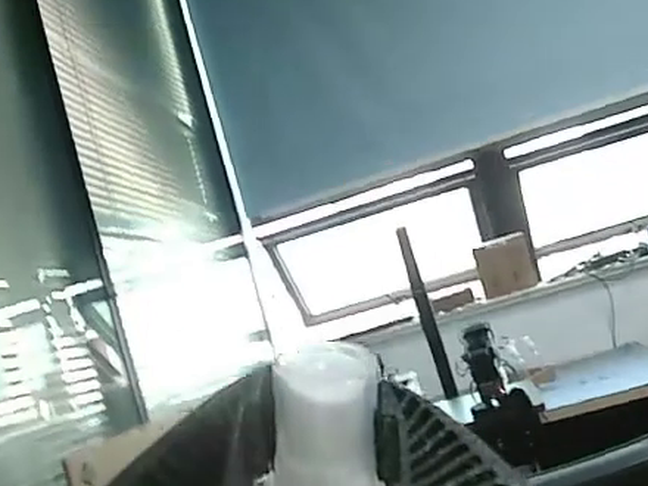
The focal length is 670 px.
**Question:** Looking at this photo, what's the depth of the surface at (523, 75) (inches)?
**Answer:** Approx. 69 in

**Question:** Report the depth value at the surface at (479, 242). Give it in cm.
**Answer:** Approx. 221 cm

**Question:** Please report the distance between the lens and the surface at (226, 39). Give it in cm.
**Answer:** Approx. 189 cm

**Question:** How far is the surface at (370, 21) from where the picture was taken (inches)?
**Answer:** Approx. 71 in

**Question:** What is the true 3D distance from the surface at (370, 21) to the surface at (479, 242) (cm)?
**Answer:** Approx. 81 cm

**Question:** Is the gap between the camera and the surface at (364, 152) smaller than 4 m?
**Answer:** Yes

